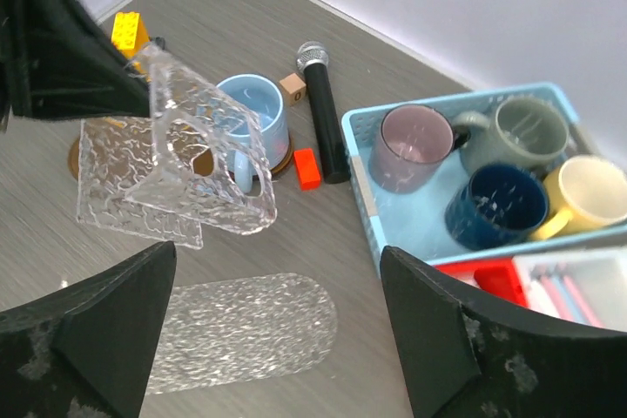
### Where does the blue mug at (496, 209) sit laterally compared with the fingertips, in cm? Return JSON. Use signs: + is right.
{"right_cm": 27.3}

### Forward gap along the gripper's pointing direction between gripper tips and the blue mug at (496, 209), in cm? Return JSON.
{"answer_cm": 22.0}

